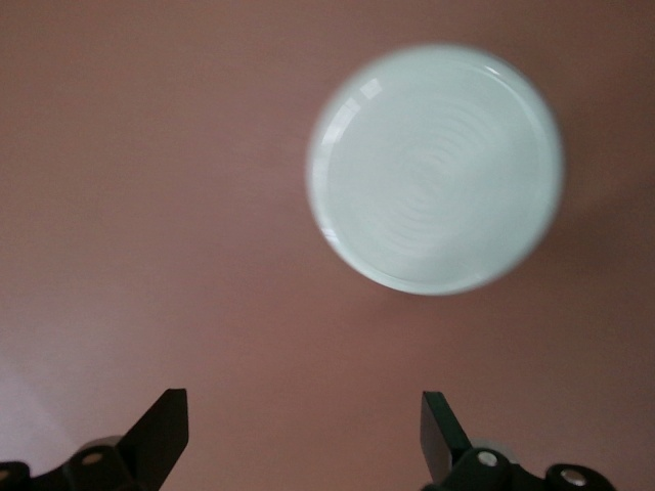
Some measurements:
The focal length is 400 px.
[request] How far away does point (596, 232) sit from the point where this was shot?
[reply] approx. 27.7 cm
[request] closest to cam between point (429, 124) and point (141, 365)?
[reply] point (429, 124)
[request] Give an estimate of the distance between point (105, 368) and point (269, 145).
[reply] approx. 29.4 cm
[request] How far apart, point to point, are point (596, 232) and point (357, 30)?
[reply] approx. 22.1 cm
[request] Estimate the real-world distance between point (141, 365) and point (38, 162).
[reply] approx. 21.7 cm
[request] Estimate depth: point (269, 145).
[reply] approx. 31.2 cm
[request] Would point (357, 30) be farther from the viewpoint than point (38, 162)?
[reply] no
